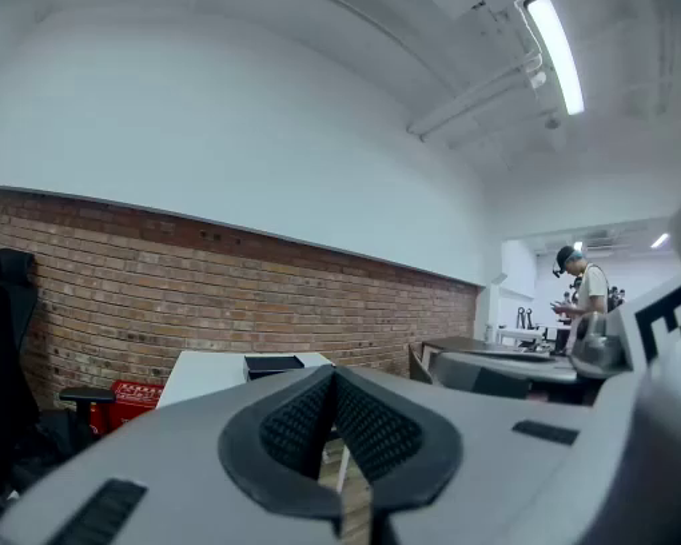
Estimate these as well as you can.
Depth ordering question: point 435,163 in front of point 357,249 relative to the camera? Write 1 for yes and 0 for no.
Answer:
0
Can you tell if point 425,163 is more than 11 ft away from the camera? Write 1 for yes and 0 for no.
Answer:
0
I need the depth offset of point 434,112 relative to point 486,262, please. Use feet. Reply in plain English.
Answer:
Depth difference is -3.5 ft.
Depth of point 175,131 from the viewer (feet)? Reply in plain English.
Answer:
2.3 ft from the camera.
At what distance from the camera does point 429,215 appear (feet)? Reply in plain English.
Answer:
The camera is 5.8 ft from point 429,215.
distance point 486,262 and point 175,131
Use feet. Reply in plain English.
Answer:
Straight line: 11.6 ft.
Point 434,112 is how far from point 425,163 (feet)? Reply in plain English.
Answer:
roughly 1.7 ft
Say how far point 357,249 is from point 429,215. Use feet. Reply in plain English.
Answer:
It comes to 3.1 ft.
